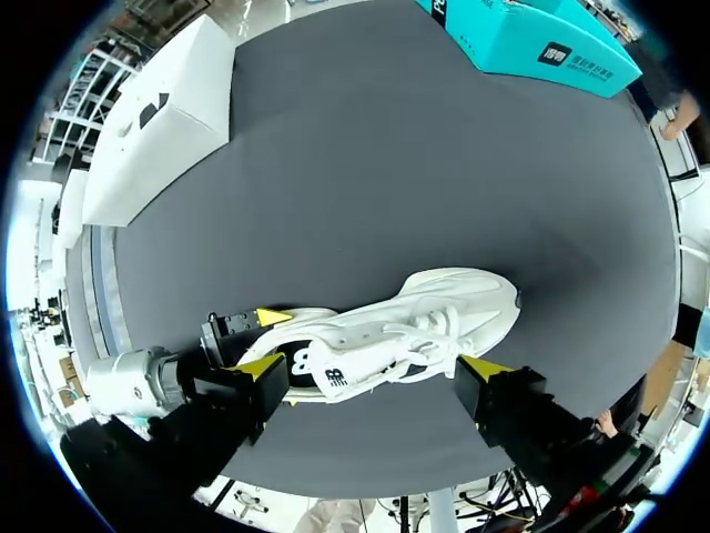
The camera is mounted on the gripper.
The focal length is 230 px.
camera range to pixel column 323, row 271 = 26.6 cm.
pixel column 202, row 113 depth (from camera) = 19.1 cm.
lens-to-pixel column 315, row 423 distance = 28.5 cm.
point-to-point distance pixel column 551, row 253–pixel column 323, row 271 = 29.5 cm.
